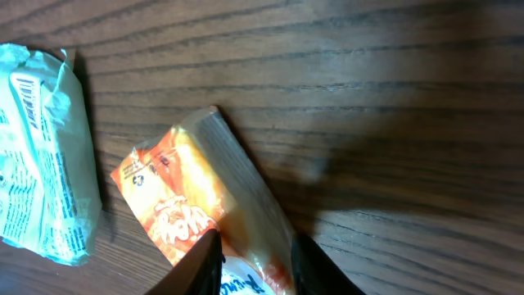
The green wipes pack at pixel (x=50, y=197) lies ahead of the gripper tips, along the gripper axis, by 0.047m.
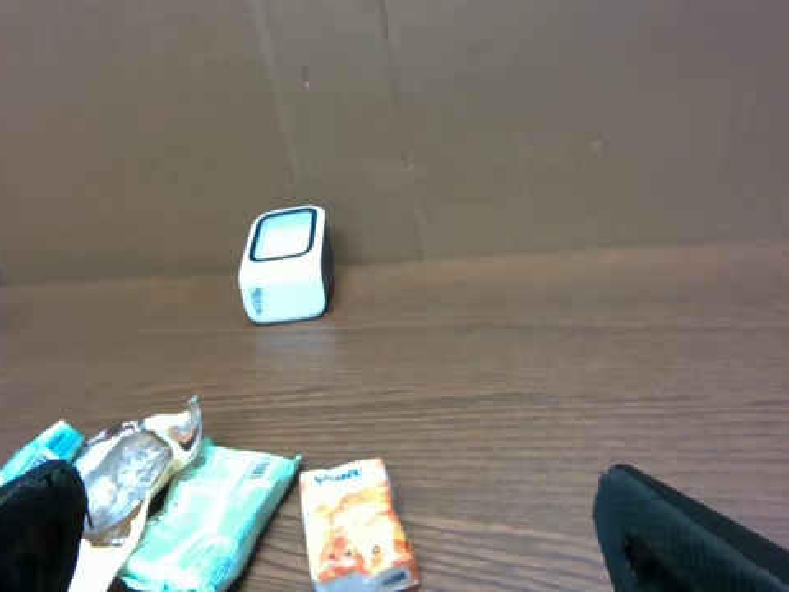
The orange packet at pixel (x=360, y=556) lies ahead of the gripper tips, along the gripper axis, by 0.113m.
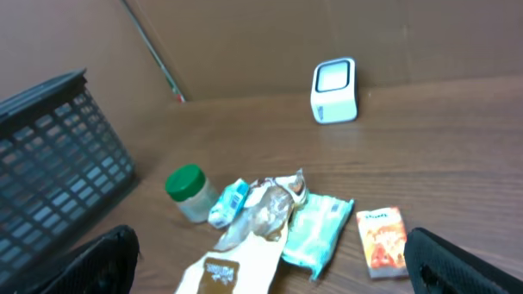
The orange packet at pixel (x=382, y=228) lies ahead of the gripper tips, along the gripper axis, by 0.177m.
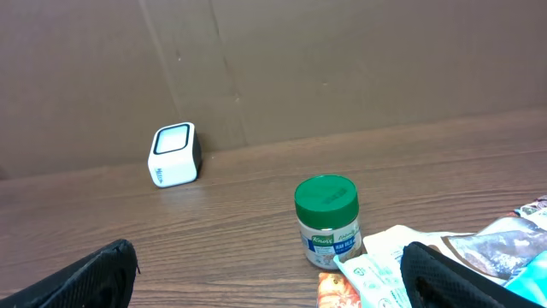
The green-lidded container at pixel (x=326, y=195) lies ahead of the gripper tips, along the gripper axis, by 0.166m.
